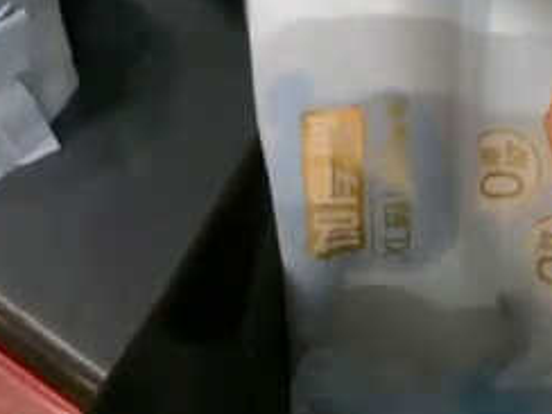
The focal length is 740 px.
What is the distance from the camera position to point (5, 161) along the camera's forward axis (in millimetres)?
246

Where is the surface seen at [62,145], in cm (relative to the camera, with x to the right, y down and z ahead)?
(-7.0, -2.1, 25.9)

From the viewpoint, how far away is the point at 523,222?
0.091 m

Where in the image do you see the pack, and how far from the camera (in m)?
(487, 150), 0.089 m

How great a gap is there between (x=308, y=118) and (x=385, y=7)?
1.6 cm

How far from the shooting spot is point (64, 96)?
25.8 cm

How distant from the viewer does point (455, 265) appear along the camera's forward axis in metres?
0.093

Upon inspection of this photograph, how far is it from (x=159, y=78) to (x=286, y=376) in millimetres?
188

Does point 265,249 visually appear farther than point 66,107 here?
No

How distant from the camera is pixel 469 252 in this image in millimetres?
93

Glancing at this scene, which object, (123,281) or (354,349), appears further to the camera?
(123,281)

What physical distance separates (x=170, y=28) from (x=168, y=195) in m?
0.064

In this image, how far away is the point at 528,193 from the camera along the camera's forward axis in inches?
3.55

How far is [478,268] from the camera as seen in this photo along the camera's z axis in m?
0.094

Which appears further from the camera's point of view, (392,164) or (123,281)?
(123,281)

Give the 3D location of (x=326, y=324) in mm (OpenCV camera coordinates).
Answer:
(7, 15, 99)

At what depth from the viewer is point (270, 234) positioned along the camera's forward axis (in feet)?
0.340
